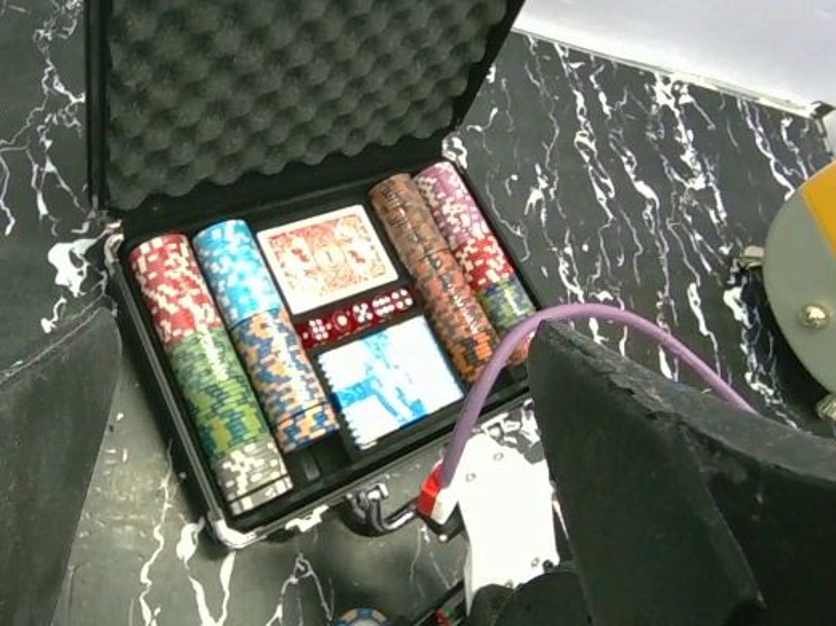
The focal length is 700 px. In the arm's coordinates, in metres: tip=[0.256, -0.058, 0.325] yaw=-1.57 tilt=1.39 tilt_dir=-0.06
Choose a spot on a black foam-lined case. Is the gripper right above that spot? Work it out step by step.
Black foam-lined case: at (300, 12)
Going straight down, the gripper lands at: (138, 519)
Offset right in the picture: about 0.036 m
Offset up in the picture: about 0.252 m
Picture right, in the arm's axes = (cos(yaw), sin(yaw)) = (cos(-1.57), sin(-1.57)) = (0.001, -1.000)
Picture up, in the arm's axes = (-sin(yaw), cos(yaw)) = (1.000, 0.001)
Move = offset right * picture right + offset up * picture up = 0.036 * (0.001, -1.000) + 0.252 * (1.000, 0.001) = (0.252, -0.036) m
Goal = tip + move = (0.256, -0.058) + (0.252, -0.036) = (0.508, -0.094) m
Length of the move = sqrt(0.252^2 + (-0.036)^2) = 0.255 m
Lined up (within 0.02 m)? 0.255 >= 0.02, so no
